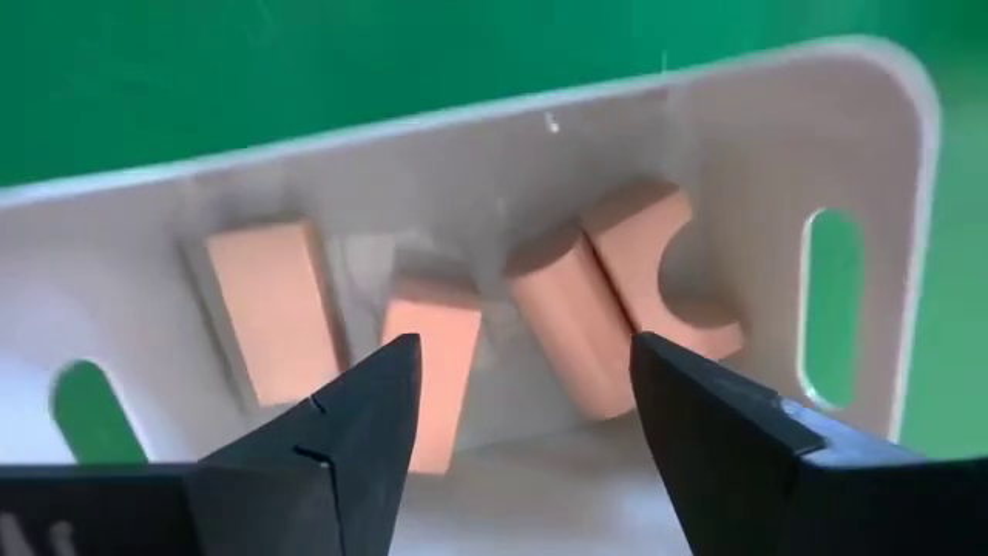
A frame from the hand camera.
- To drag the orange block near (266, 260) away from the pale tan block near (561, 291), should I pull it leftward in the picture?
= yes
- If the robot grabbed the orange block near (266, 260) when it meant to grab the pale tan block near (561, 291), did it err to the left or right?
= left
